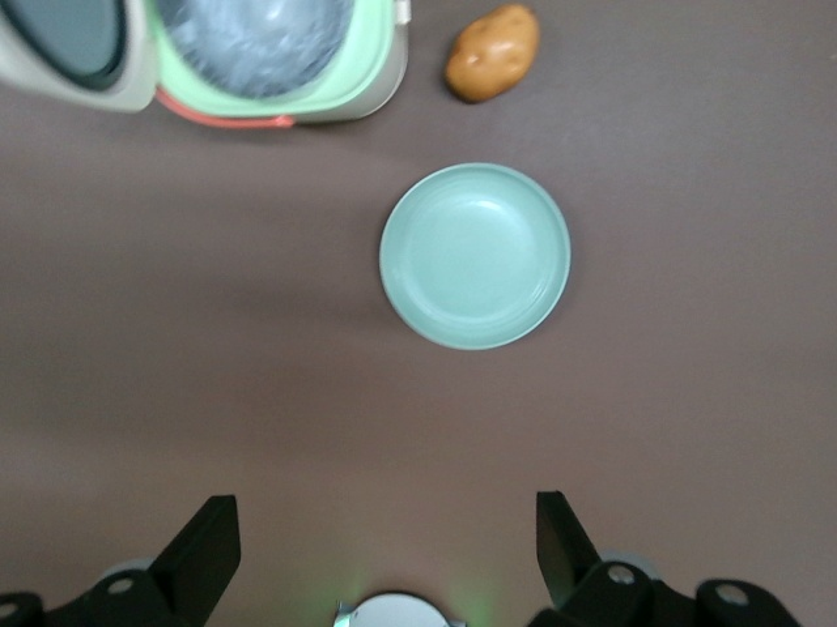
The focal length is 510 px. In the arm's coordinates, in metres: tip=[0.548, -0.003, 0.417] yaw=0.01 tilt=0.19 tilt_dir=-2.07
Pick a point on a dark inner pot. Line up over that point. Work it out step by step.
Dark inner pot: pixel (255, 39)
Spot straight below the gripper: (452, 253)
Offset right in the image ≈ -0.130 m
Offset up in the image ≈ 0.181 m
Image right, in the arm's axes = (cos(yaw), sin(yaw)) = (cos(0.01), sin(0.01)) = (1.000, 0.010)
Image up, in the arm's axes = (-sin(yaw), cos(yaw)) = (-0.010, 1.000)
Move = offset right · image right + offset up · image up = -0.130 · (1.000, 0.010) + 0.181 · (-0.010, 1.000) = (-0.132, 0.180) m
New position = tip + move = (0.548, -0.003) + (-0.132, 0.180) = (0.416, 0.177) m
Distance to move = √((-0.132)² + 0.180²) = 0.223 m
Lined up to begin with (within 0.02 m)? 0.223 ≥ 0.02, so no
